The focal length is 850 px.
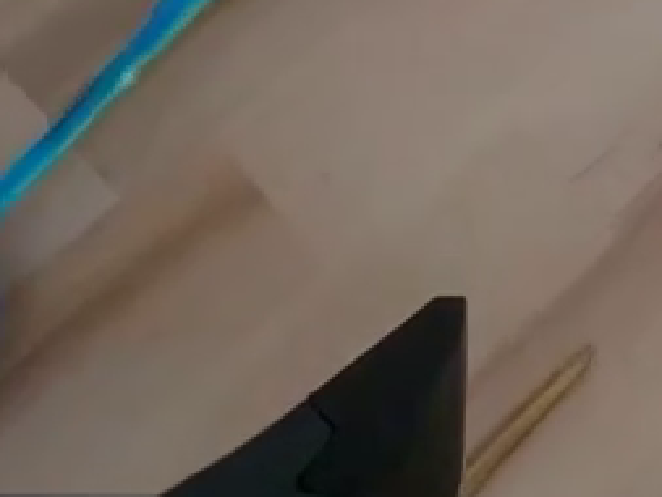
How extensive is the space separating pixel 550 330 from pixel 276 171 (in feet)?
0.277

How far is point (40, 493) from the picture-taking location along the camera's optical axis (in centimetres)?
22.1

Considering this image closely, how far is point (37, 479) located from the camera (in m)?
0.220

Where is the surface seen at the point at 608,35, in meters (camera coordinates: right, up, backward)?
(0.077, 0.060, -0.226)

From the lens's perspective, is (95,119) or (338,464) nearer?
(338,464)

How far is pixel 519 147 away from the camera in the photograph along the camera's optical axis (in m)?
0.225

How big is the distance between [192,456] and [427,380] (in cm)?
15.3

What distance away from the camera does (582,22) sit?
0.738ft

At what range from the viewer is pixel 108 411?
8.69 inches

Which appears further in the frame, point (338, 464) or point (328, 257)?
point (328, 257)

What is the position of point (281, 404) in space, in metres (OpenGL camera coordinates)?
(-0.011, -0.039, -0.223)

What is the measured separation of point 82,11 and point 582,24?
12.8 cm

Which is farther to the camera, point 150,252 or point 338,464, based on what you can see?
point 150,252

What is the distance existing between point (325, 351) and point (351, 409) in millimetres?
149

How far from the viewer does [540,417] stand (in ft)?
0.746

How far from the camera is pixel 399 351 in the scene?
88mm

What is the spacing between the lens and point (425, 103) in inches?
8.79

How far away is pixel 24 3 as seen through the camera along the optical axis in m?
0.217

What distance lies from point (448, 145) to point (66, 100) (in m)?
0.094

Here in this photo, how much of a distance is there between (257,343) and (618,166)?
0.108 m

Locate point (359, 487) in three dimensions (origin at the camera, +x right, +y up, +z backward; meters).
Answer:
(0.002, -0.017, -0.062)
